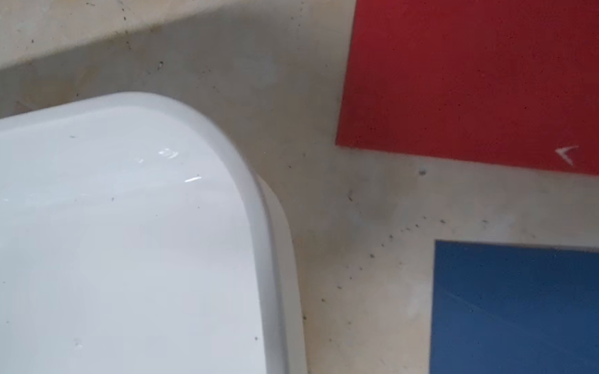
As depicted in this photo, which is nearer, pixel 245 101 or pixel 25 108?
pixel 245 101

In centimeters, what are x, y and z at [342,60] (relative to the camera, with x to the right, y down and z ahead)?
(1.7, -4.8, 19.5)

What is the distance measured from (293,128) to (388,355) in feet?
0.308

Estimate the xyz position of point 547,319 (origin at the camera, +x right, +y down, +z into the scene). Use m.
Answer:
(0.087, 0.044, 0.167)

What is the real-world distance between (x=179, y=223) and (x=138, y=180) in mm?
27

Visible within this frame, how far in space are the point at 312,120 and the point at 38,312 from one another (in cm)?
16.1

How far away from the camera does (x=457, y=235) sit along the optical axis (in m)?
0.177

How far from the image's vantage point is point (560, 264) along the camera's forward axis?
168 mm

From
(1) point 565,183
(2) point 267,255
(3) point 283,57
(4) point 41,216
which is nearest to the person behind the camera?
(2) point 267,255

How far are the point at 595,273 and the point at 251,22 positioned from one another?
0.162 meters

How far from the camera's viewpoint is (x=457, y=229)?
17.7 centimetres

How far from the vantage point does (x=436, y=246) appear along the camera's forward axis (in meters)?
0.178

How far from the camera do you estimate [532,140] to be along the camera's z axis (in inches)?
6.86

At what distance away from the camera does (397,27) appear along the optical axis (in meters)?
0.191

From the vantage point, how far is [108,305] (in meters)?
0.210

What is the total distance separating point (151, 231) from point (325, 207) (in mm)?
81

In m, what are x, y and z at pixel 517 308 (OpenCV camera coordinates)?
(0.078, 0.041, 0.170)

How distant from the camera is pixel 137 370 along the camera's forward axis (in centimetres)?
20.3

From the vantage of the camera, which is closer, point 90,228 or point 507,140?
point 507,140

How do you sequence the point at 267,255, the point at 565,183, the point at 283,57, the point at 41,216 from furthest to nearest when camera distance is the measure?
the point at 41,216 → the point at 283,57 → the point at 565,183 → the point at 267,255

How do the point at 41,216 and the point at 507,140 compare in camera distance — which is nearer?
the point at 507,140

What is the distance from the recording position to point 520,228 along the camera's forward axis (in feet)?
0.565

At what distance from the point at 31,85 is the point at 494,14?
21.9 centimetres
